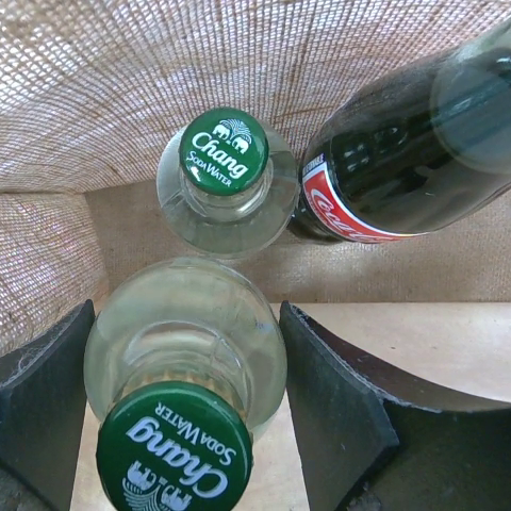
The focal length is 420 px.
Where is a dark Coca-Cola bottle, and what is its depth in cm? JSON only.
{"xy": [388, 170], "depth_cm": 11.5}
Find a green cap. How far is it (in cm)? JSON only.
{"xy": [175, 449], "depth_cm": 8.0}
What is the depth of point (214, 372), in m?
0.092
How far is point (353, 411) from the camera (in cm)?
7.6
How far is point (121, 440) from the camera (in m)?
0.080
